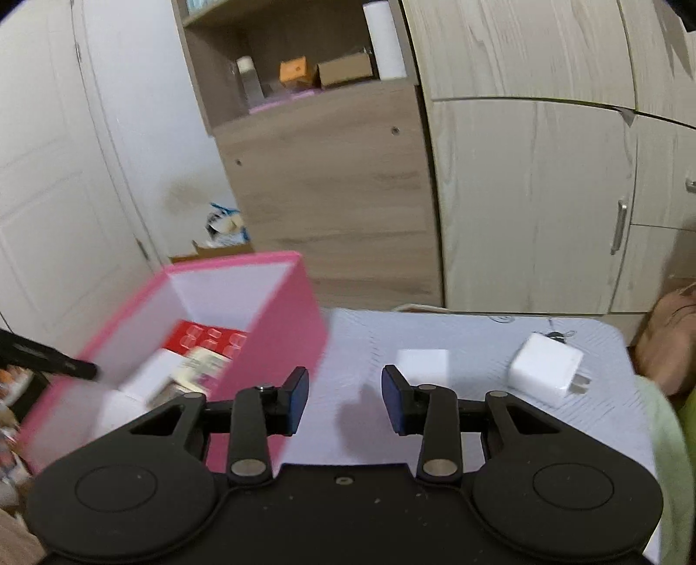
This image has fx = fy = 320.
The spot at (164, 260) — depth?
Looks like 146.3 centimetres.
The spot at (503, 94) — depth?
Looks like 38.4 centimetres.
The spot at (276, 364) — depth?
Looks like 25.3 centimetres.
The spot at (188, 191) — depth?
Looks like 121.5 centimetres.
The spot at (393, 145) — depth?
Looks like 52.6 centimetres.
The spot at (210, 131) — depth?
Looks like 63.8 centimetres.
